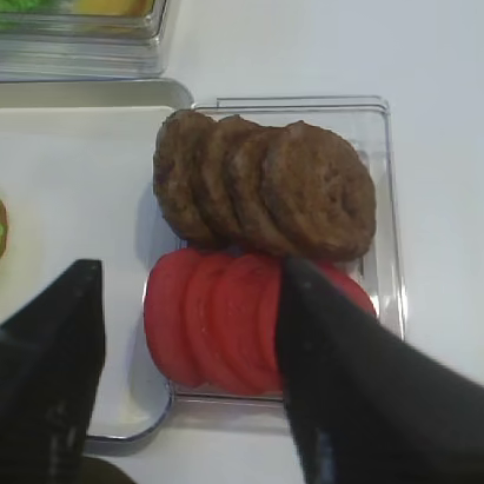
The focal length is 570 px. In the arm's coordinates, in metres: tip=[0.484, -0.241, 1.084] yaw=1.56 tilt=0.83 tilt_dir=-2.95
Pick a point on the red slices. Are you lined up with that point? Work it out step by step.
Red slices: at (224, 320)
Where the gripper would land if it went straight down: (278, 414)
Error right in the image ≈ -0.025 m
Error up in the image ≈ 0.047 m
Image right, in the arm's axes = (cos(yaw), sin(yaw)) = (cos(1.56), sin(1.56)) = (0.011, 1.000)
Image up, in the arm's axes = (-sin(yaw), cos(yaw)) = (-1.000, 0.011)
Move = error right * image right + error up * image up = -0.025 * (0.011, 1.000) + 0.047 * (-1.000, 0.011) = (-0.047, -0.024) m
Goal = tip + move = (0.484, -0.241) + (-0.047, -0.024) = (0.437, -0.265) m
Distance to move = sqrt((-0.047)^2 + (-0.024)^2) = 0.053 m
Lined up (within 0.02 m)? 0.053 >= 0.02, so no
